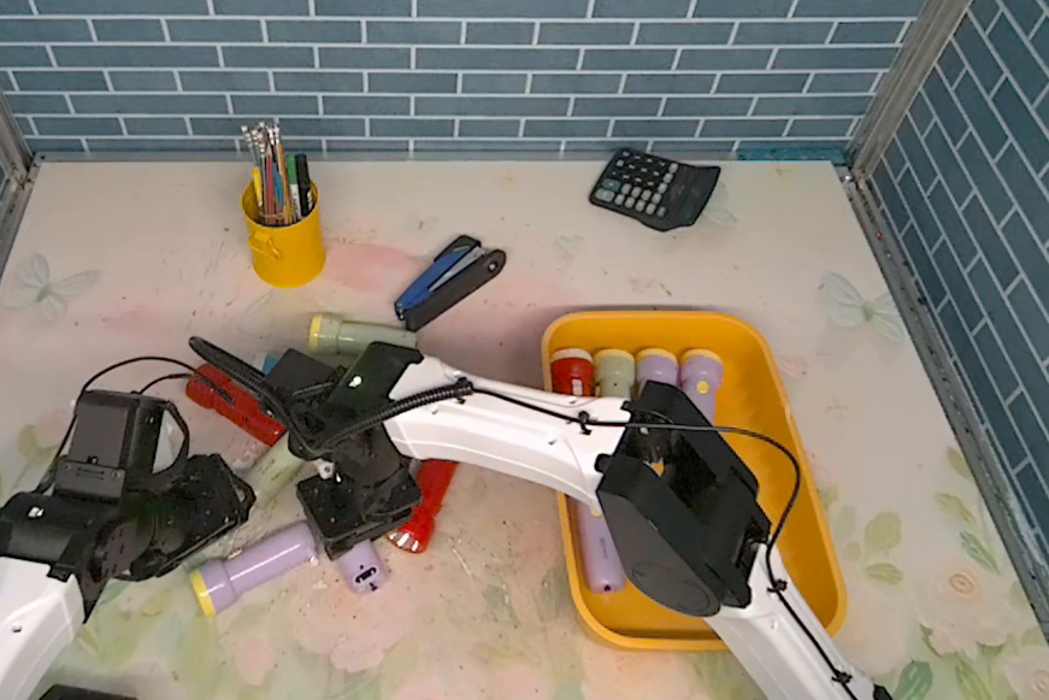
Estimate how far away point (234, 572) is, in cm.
83.9
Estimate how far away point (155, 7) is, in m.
1.091
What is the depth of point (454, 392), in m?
0.626
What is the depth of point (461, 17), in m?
1.108
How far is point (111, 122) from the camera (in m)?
1.248
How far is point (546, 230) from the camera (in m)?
1.171
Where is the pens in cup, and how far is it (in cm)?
(282, 190), 105.4 cm
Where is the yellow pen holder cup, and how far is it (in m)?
(287, 256), 1.053 m
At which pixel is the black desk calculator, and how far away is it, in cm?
(660, 194), 117.5 cm
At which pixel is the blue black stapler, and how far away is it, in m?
(466, 263), 1.093 m
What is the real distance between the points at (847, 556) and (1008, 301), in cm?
35.0
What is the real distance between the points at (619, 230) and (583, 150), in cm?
16.2
